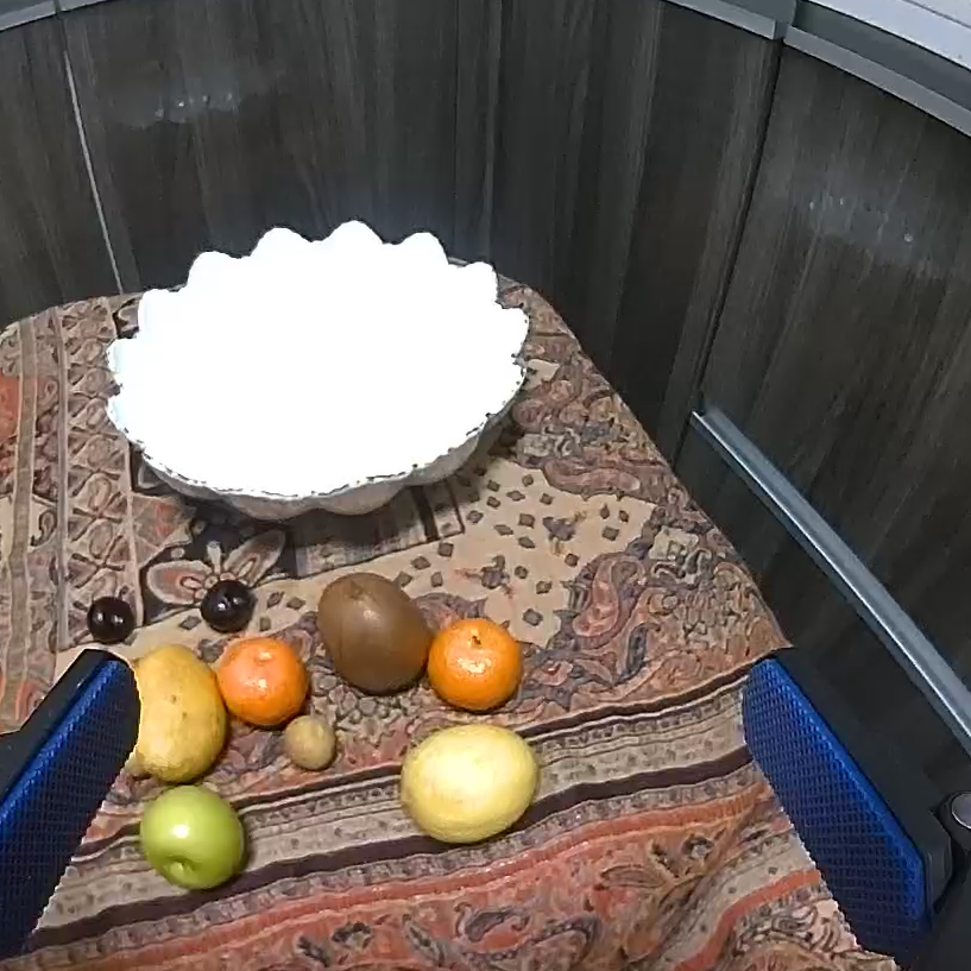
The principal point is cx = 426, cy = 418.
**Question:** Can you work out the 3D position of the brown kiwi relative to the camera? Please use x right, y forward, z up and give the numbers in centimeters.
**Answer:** (-2.9, 33.9, -9.4)

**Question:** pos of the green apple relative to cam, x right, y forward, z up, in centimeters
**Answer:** (-11.0, 27.4, -16.9)

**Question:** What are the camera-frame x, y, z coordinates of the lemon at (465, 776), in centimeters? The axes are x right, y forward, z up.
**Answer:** (1.0, 29.2, -14.5)

